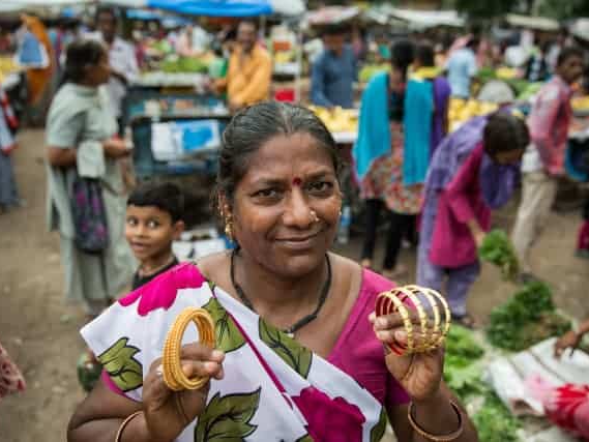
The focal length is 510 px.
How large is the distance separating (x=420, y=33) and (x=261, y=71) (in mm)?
16402

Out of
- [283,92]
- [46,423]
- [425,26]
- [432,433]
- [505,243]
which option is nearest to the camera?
[432,433]

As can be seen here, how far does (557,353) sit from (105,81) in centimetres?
359

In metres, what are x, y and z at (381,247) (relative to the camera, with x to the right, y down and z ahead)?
(1.04, 0.32, 6.06)

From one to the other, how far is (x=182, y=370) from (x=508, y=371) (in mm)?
2872

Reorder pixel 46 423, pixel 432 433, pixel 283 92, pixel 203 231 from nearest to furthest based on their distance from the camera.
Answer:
1. pixel 432 433
2. pixel 46 423
3. pixel 203 231
4. pixel 283 92

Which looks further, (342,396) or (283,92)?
(283,92)

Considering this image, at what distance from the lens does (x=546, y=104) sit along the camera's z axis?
15.1ft

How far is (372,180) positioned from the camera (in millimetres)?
4755

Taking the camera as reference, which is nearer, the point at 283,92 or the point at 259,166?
the point at 259,166

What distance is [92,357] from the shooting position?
113 inches

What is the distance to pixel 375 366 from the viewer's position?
1.43m

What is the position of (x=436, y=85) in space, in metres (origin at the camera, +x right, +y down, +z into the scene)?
(1.25, -1.20, 4.46)

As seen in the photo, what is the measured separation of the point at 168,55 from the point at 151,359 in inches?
667

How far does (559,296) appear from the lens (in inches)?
193

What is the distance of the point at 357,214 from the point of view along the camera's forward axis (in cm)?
641

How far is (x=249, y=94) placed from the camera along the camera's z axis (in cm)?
631

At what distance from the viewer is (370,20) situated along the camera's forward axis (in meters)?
17.0

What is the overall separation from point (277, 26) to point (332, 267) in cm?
873

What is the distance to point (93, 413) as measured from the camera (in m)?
1.47

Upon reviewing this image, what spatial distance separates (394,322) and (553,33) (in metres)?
22.5

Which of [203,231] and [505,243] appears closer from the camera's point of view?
[505,243]

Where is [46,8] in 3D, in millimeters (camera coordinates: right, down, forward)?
(-5919, -5060, 12316)
